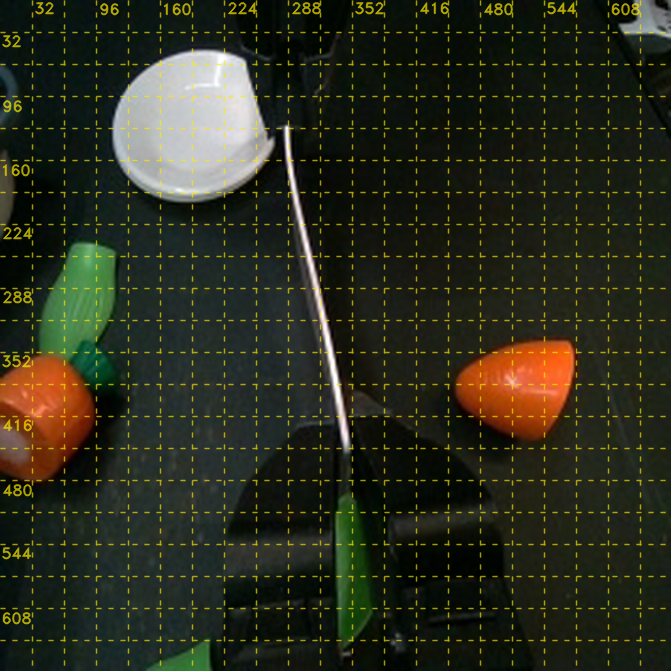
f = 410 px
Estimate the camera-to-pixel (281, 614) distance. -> I'd estimate 0.069 metres.
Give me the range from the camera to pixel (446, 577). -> The camera is 0.071 metres from pixel (446, 577).
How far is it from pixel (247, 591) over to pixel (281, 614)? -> Straight line: 0.007 metres.
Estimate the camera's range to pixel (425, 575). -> The depth is 0.071 metres.
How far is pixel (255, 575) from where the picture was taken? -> Looks like 0.069 metres.
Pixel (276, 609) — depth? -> The depth is 0.070 metres.
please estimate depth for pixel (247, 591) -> Close to 0.069 metres.
